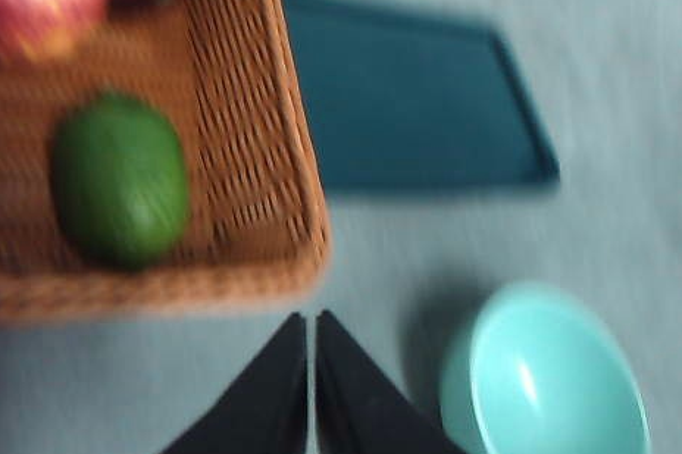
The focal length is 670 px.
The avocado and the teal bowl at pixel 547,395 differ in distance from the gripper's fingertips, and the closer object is the avocado.
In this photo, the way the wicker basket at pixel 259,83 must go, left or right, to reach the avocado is left.
